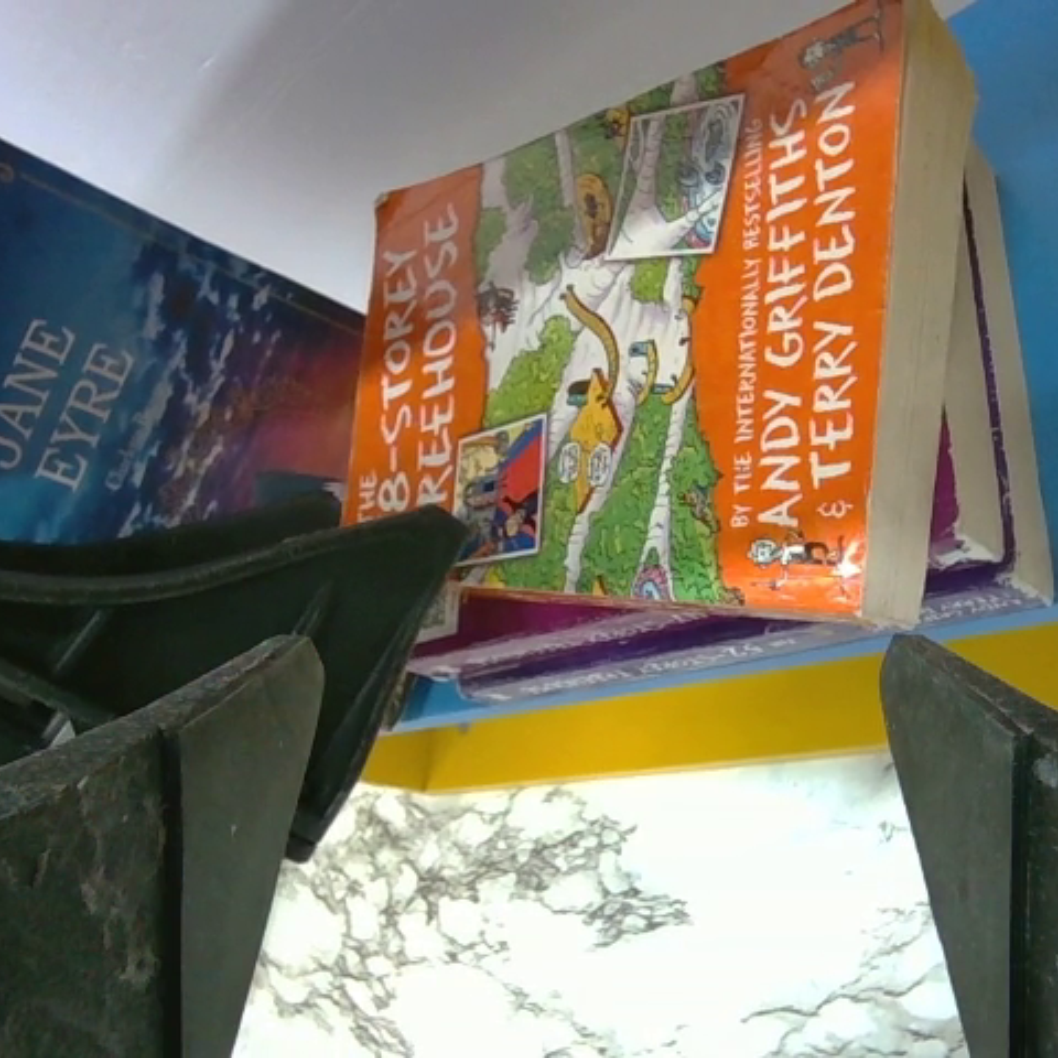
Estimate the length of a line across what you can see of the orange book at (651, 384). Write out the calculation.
True span ~ 13.1 cm
Endpoints: (629, 602), (683, 76)
Span in the image = sqrt((683 - 629)**2 + (602 - 76)**2) = 529 px
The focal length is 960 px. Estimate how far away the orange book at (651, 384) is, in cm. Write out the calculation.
Distance from the camera = focal length * true span / span in the image = 960 * 13.1 / 529 = 23.8 cm
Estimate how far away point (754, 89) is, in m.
0.22
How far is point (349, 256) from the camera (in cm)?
58.5
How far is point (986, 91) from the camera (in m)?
0.28
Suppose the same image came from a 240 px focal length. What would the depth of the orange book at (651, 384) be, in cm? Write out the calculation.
Distance from the camera = focal length * true span / span in the image = 240 * 13.1 / 529 = 5.9 cm
